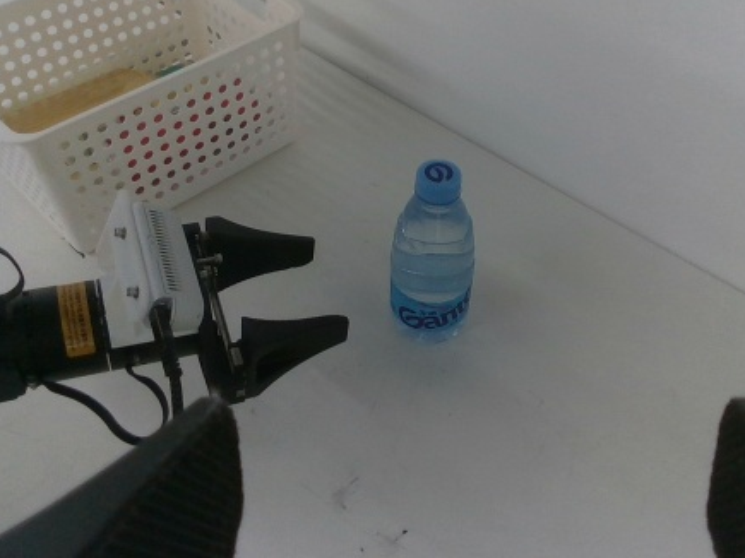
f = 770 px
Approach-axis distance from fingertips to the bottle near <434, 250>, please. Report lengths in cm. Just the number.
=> 41.6
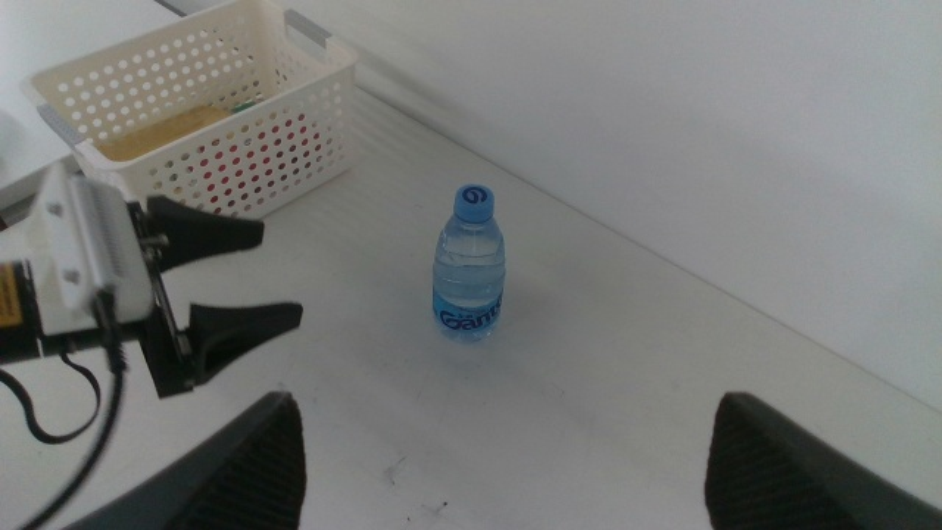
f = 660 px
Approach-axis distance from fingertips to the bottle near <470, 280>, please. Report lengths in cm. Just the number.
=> 42.2
